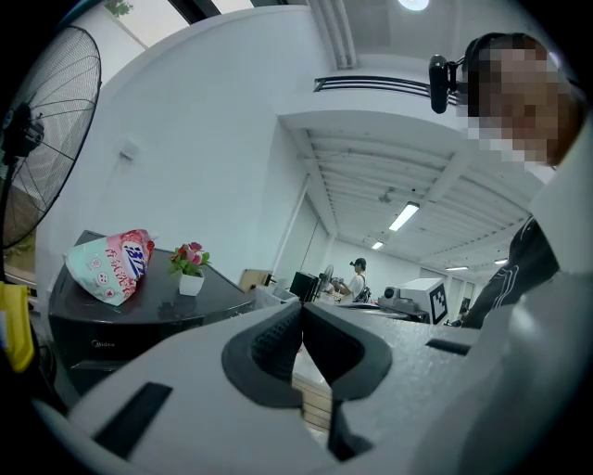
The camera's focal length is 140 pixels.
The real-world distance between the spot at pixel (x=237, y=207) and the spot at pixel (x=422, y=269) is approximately 20.4 ft.
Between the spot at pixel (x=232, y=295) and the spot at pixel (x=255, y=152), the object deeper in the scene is the spot at pixel (x=255, y=152).
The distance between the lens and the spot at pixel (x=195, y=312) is 0.9 ft.
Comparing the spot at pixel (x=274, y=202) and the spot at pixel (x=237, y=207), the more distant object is the spot at pixel (x=274, y=202).
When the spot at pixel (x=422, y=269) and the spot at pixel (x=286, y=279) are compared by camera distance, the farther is the spot at pixel (x=422, y=269).
